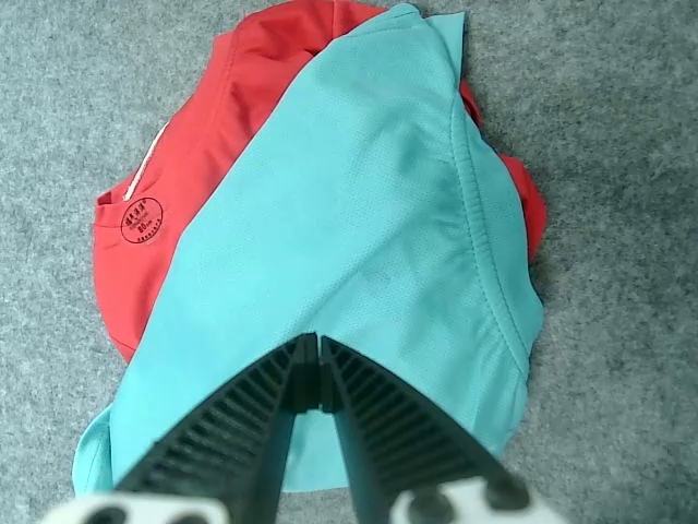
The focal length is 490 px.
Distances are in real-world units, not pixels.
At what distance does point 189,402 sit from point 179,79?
0.188 m

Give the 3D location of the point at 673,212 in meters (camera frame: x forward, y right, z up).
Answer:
(0.239, 0.158, 0.025)

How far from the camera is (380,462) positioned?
0.085 metres

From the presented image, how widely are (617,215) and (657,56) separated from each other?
79 millimetres

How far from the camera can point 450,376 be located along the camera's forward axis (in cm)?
21.2

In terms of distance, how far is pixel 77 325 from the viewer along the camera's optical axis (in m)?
0.313

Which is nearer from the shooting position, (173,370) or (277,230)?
(277,230)

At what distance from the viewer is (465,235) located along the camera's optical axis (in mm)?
210

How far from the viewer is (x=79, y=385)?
12.34 inches

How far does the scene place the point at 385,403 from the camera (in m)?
0.101

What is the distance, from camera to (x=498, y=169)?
220 mm

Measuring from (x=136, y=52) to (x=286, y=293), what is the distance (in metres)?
0.192

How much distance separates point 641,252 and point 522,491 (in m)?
0.206

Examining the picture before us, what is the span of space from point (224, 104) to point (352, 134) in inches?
2.86

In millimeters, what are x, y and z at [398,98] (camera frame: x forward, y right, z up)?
(221, 23, 74)

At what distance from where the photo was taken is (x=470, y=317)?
0.212 meters

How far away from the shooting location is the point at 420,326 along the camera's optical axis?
0.210 meters

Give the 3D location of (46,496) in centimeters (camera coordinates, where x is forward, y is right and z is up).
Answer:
(31.9, -19.6, -15.1)

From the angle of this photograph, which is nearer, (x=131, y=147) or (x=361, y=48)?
(x=361, y=48)

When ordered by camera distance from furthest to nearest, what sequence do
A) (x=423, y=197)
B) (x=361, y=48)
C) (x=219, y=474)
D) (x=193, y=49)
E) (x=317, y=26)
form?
(x=193, y=49)
(x=317, y=26)
(x=361, y=48)
(x=423, y=197)
(x=219, y=474)

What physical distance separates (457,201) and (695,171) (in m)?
0.124

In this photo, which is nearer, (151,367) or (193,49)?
(151,367)

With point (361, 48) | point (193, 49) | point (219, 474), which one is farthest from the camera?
point (193, 49)
